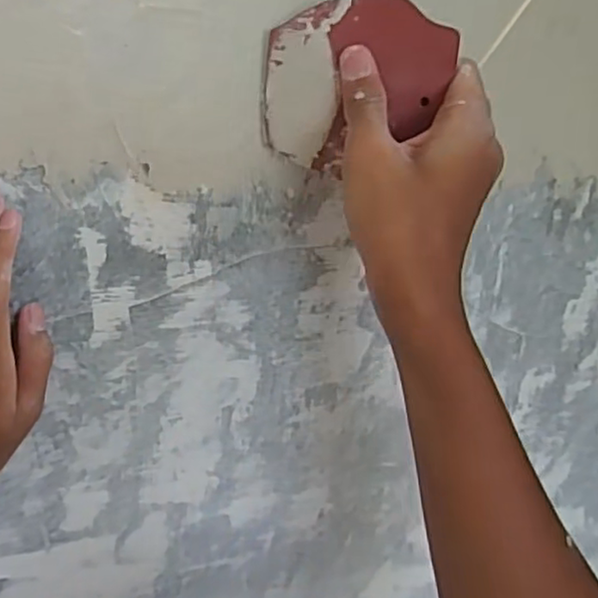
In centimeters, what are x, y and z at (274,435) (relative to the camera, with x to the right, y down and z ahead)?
(-2.1, 9.0, 45.9)

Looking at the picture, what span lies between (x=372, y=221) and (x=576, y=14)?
0.222 meters

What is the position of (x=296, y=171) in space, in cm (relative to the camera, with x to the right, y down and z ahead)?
(-0.4, -7.7, 37.9)

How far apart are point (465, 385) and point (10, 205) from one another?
23.9 cm

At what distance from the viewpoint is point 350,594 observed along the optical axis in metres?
0.554

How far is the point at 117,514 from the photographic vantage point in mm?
432

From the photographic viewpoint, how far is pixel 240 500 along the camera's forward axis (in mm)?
470

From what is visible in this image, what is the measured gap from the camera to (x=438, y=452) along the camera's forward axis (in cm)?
32.5

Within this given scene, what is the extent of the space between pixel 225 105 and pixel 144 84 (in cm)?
4.6

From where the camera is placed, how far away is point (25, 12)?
282mm

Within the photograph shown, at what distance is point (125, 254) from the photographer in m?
0.356

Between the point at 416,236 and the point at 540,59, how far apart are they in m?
0.190

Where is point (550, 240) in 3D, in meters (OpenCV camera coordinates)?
(0.171, -0.045, 0.480)

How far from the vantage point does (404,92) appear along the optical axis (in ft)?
1.085

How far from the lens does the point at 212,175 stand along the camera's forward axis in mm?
359

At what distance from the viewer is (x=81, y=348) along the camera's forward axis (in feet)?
1.213

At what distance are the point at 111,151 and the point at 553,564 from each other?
28.2 centimetres

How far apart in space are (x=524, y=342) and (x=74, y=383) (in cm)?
32.6
